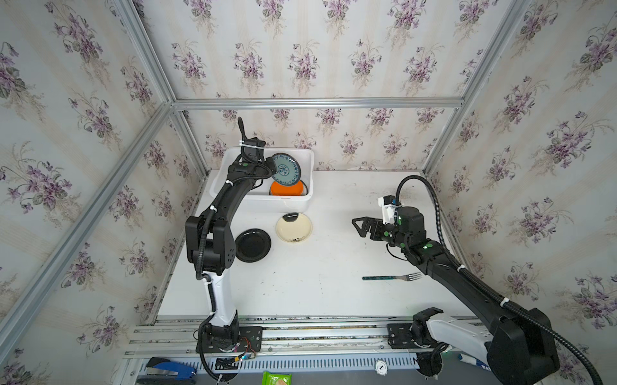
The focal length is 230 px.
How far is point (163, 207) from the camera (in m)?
0.934
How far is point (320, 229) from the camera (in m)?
1.000
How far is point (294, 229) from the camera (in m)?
0.993
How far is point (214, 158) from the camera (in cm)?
122.0
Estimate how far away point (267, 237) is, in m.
0.967
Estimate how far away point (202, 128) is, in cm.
111.7
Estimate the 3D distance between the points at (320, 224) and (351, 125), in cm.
49.2
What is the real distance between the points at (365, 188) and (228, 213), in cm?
78.7
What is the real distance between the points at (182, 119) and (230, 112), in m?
0.200
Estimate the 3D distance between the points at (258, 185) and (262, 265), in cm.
31.4
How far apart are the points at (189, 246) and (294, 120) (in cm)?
76.0
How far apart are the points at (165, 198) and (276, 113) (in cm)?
59.2
